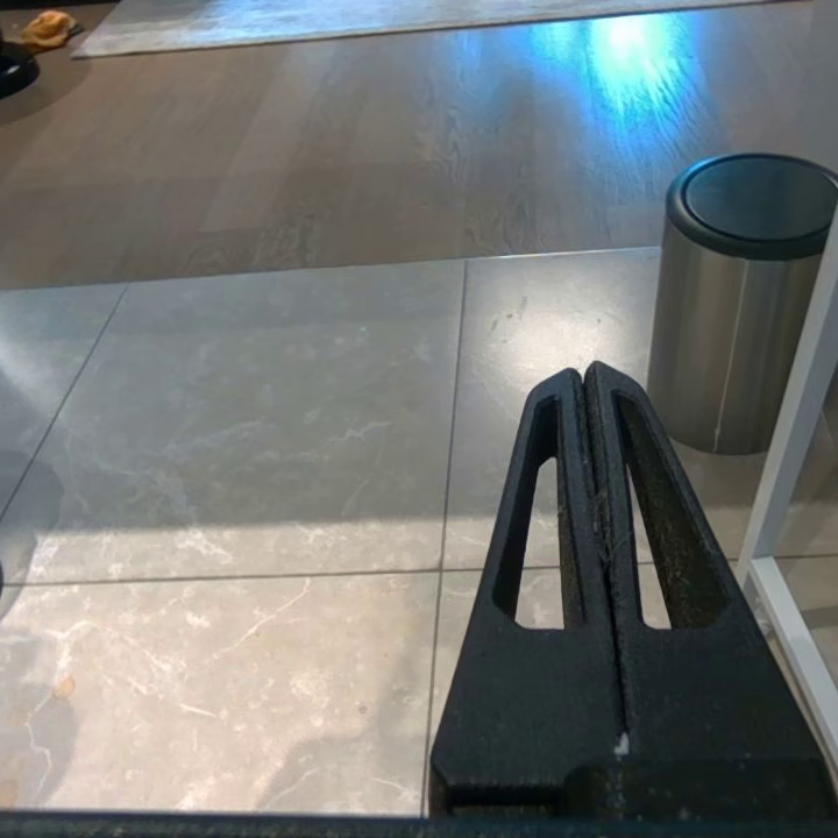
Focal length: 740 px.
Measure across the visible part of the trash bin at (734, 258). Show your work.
Physical size ≈ 35.4 cm
Edge pixels: (684, 442), (764, 154)
Apparent size = √((764 − 684)² + (442 − 154)²) = 299 px
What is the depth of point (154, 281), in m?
1.260
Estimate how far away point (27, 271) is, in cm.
130.4
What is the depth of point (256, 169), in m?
1.472
